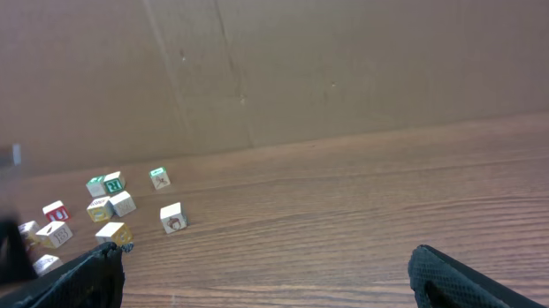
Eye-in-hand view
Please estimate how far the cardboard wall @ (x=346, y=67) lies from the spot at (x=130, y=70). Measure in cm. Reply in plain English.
The vector from the cardboard wall @ (x=346, y=67) to the spot at (x=130, y=70) has a length of 45.6 cm.
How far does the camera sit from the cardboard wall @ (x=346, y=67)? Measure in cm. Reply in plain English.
The camera's distance to the cardboard wall @ (x=346, y=67) comes out to 55.1 cm.
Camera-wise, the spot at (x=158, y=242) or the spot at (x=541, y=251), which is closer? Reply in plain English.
Of the two, the spot at (x=158, y=242) and the spot at (x=541, y=251), the one nearest the camera is the spot at (x=541, y=251).
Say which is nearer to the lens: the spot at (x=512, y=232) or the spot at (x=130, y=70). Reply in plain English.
Of the spot at (x=512, y=232) and the spot at (x=130, y=70), the one in front from the camera's view is the spot at (x=512, y=232).
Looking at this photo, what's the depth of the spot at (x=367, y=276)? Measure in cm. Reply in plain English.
From the lens, the spot at (x=367, y=276) is about 29.1 cm away.
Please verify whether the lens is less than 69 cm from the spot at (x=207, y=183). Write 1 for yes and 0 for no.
1
